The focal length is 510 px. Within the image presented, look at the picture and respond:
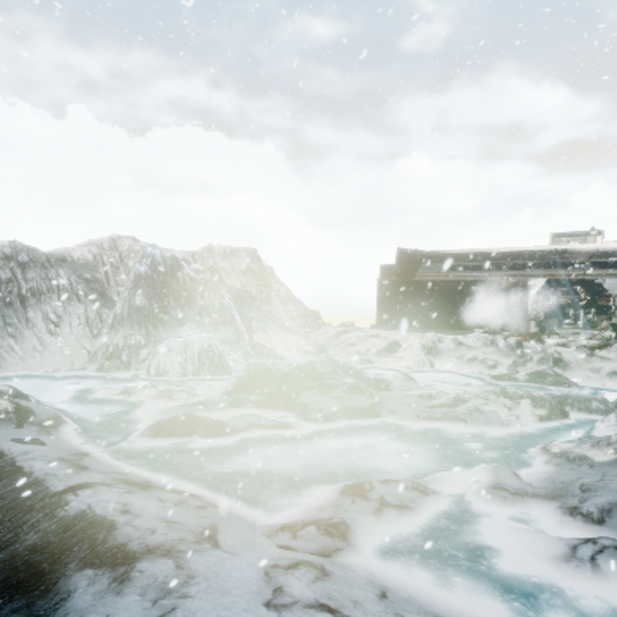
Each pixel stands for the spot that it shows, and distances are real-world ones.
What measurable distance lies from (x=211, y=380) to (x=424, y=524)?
11.8m

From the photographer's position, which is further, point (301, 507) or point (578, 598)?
point (301, 507)

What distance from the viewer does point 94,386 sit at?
629 inches

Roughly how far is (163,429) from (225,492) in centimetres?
300

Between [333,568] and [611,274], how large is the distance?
21880 mm

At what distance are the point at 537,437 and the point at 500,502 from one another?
4.71 m

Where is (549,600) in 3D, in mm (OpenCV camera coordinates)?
(2683, 3276, 5800)

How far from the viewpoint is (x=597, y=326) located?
3026cm

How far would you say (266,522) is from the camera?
23.1 feet

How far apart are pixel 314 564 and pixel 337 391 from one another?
837 cm

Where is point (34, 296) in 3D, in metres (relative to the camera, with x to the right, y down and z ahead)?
(-11.98, -0.47, 21.55)

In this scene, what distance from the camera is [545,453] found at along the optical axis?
33.4ft

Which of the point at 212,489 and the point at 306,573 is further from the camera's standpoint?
the point at 212,489

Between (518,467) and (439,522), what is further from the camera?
(518,467)

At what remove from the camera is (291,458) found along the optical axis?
1052cm

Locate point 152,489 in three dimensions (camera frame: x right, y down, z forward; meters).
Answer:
(-2.31, 2.68, 7.37)

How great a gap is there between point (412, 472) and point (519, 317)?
1714cm

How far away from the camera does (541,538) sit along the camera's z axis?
22.3 feet

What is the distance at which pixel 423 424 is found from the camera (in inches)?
486

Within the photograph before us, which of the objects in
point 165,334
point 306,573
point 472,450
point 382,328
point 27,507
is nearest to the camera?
point 306,573

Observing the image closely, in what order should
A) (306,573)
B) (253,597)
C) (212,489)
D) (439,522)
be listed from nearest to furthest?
(253,597) → (306,573) → (439,522) → (212,489)

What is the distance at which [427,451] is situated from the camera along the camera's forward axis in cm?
1096

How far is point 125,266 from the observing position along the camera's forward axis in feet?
87.0
